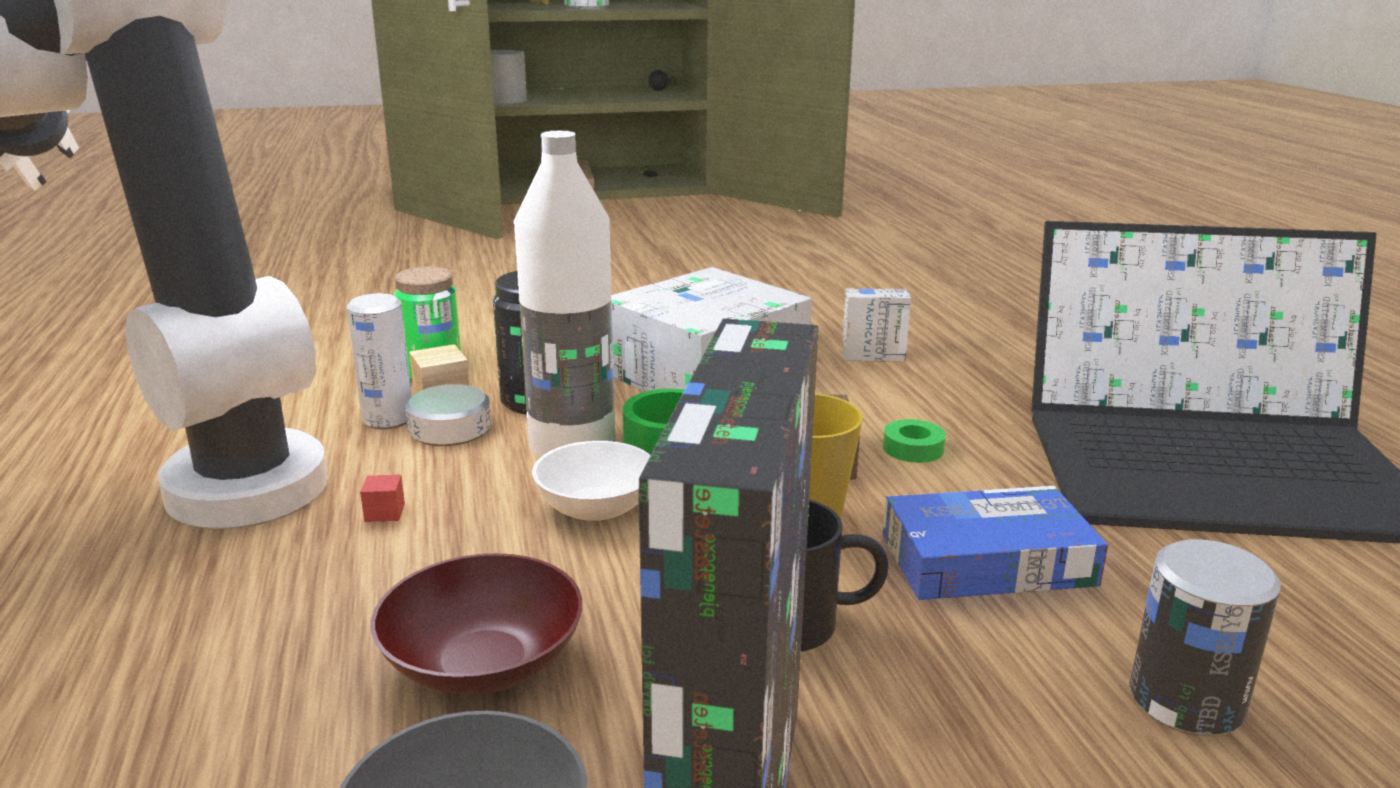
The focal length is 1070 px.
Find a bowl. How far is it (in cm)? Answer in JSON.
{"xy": [591, 478], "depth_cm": 100.3}
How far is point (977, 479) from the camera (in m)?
1.027
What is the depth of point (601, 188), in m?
2.057
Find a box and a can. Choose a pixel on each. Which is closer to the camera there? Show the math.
Box: pixel (992, 542), depth ≈ 84.7 cm
Can: pixel (1203, 636), depth ≈ 67.3 cm
Comparison: 67.3 < 84.7
Closer: can
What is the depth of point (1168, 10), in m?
3.539
